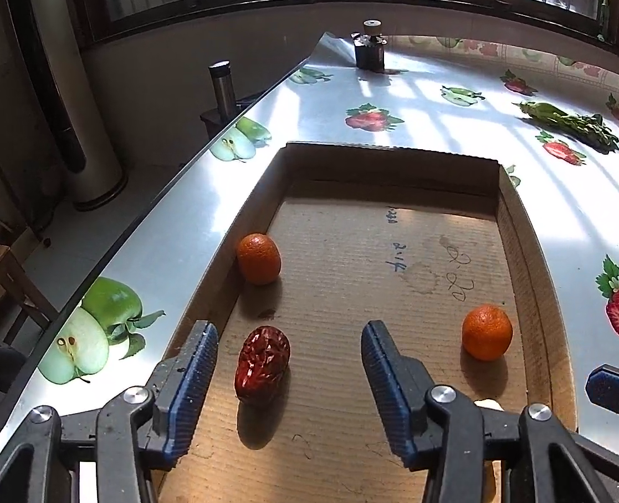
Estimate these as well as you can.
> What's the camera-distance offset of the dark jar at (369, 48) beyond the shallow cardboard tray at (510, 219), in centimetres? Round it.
31 centimetres.
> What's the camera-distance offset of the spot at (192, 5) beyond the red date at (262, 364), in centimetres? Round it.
106 centimetres.
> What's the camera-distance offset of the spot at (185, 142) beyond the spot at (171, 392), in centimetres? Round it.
156 centimetres.
